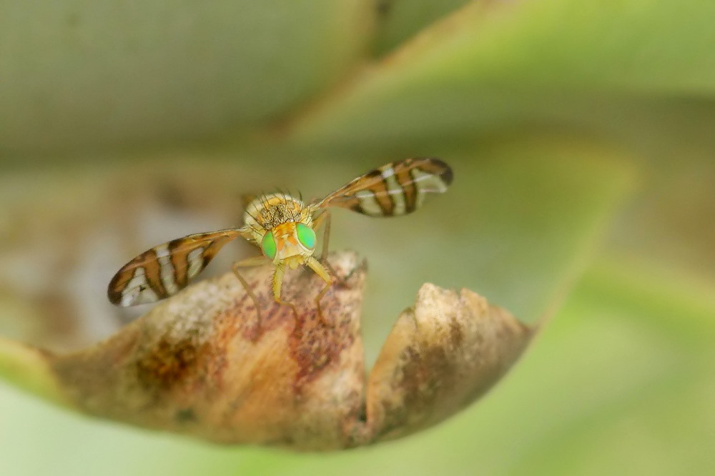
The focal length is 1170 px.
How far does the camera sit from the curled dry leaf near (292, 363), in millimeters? 31 millimeters
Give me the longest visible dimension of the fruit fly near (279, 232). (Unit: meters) 0.011 meters
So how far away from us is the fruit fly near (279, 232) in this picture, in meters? 0.036 meters
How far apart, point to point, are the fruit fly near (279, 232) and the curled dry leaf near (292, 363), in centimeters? 0.7 centimeters
